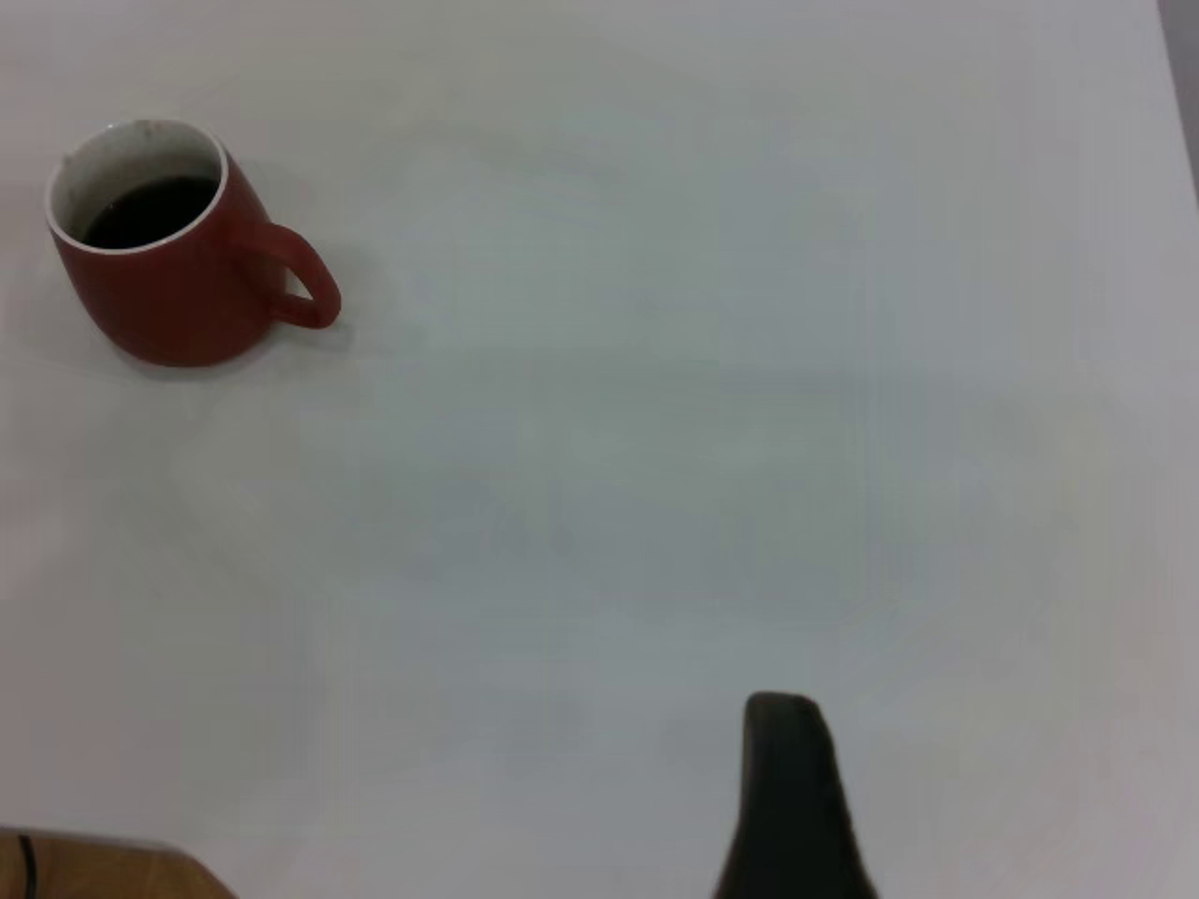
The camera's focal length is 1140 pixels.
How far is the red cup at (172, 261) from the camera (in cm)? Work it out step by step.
Actual span: about 10.1 cm
Opposite edges: (99, 327), (252, 191)
Span in pixels = sqrt((252 - 99)^2 + (327 - 191)^2) = 205 px
Depth = focal length * actual span / span in pixels = 1140 * 10.1 / 205 = 56.2 cm
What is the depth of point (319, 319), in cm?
55.6
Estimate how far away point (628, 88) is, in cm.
66.3
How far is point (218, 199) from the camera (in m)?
0.496
